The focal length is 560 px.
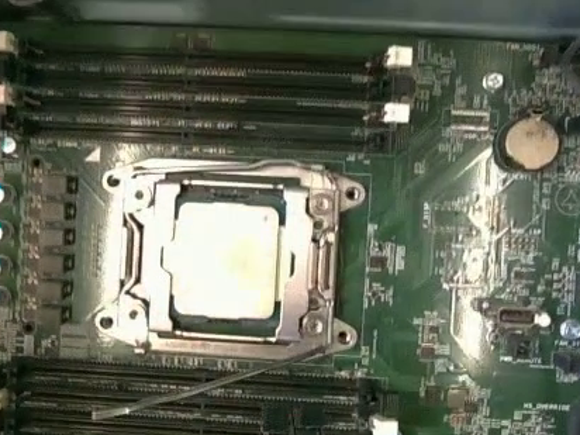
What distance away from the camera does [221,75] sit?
8.52 inches

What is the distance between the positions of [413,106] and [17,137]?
0.155 metres

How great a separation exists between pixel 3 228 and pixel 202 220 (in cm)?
7.8

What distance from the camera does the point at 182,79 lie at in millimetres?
215

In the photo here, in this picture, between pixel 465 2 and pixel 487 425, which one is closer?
pixel 465 2

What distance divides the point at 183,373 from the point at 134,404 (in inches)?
0.91

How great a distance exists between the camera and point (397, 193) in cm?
22.0

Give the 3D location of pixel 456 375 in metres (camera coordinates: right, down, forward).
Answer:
(0.065, 0.061, 0.221)

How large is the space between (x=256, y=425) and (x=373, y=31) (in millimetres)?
159

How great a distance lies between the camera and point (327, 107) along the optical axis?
216mm

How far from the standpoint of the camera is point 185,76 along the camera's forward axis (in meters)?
0.215

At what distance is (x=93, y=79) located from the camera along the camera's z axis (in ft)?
0.706

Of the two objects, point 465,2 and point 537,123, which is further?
point 537,123

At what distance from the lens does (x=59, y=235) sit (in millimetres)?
211

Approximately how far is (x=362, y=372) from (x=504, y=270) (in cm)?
6.8

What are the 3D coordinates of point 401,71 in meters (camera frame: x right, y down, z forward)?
(0.040, -0.053, 0.204)

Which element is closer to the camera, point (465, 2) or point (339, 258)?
point (465, 2)

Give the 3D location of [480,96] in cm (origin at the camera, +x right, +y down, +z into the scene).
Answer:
(7.4, -4.7, 22.1)

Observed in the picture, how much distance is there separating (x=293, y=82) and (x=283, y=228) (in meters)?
0.057

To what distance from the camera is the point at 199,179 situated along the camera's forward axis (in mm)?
215

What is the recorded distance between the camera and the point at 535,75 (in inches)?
8.71
